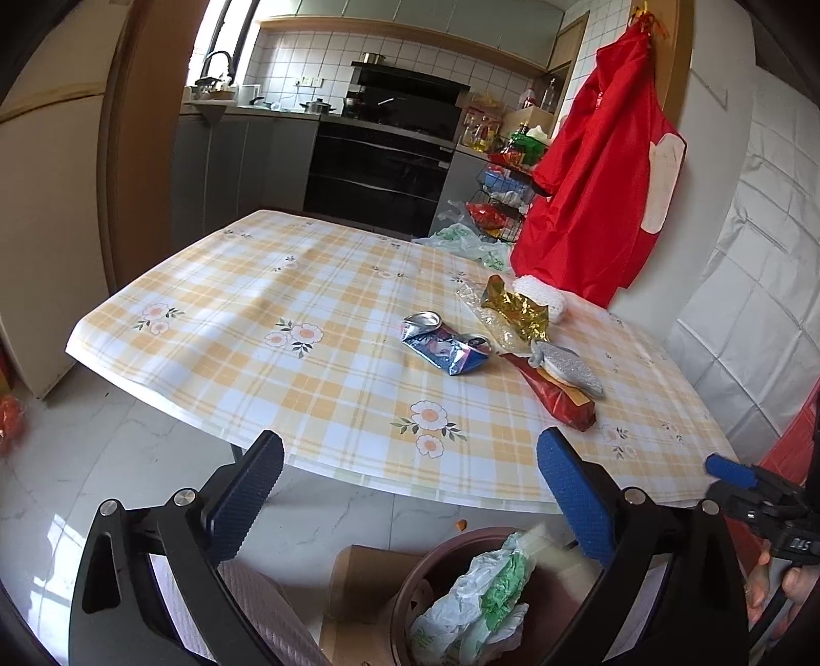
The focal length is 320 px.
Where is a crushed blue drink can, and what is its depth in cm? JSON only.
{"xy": [454, 352], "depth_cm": 37.7}
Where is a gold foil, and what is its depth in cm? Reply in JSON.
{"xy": [525, 315], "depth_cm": 47.9}
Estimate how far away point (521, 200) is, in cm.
133.9
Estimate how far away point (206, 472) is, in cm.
60.7
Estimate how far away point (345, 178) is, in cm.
188.4
